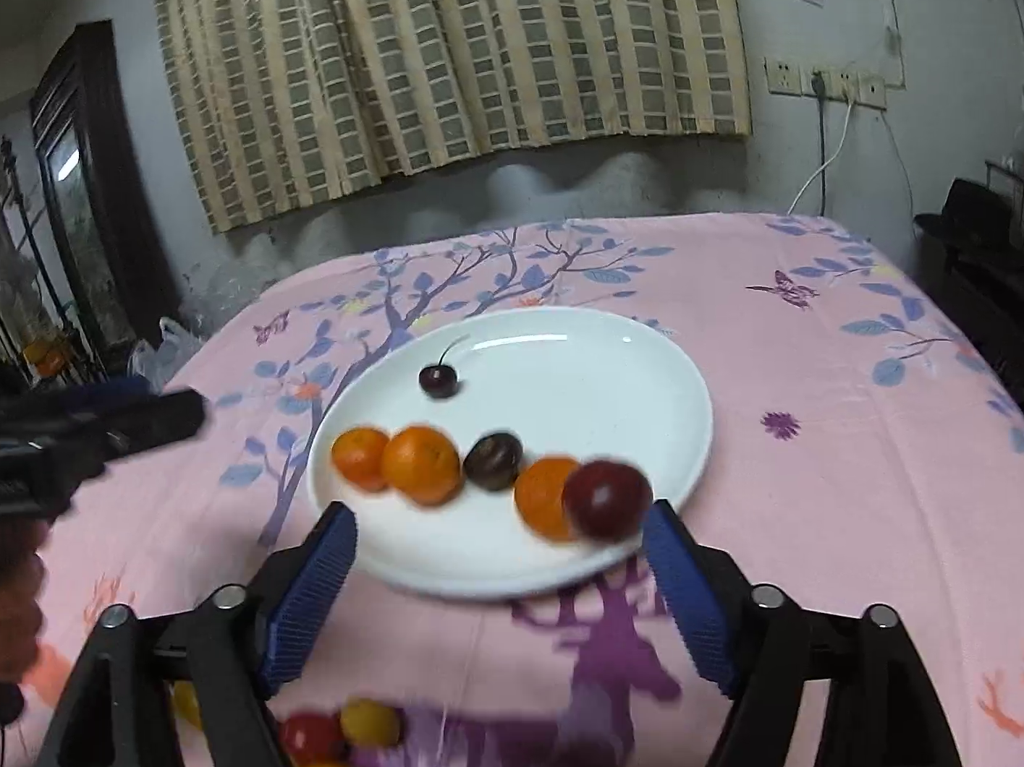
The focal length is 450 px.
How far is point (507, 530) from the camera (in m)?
0.23
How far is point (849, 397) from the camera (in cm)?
23.8
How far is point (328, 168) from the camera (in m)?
0.85
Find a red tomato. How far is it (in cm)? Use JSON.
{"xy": [311, 737], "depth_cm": 13.3}
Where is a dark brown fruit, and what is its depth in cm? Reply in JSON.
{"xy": [605, 496], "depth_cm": 17.2}
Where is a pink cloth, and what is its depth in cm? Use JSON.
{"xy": [874, 466], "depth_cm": 19.2}
